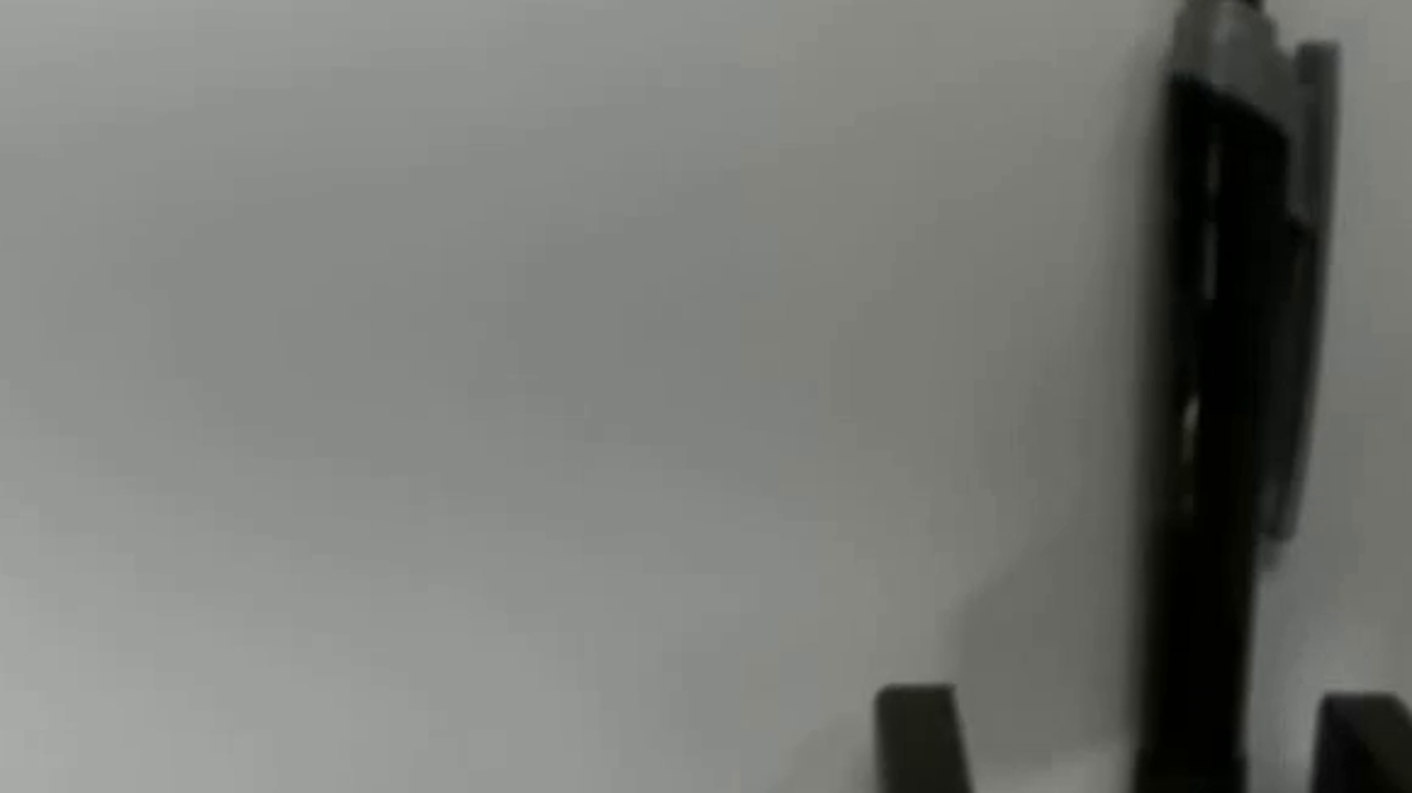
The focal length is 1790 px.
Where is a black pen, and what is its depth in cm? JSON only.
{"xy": [1257, 91], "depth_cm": 15.1}
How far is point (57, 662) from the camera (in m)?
0.17
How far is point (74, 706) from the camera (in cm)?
17.3
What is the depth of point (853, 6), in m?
0.15
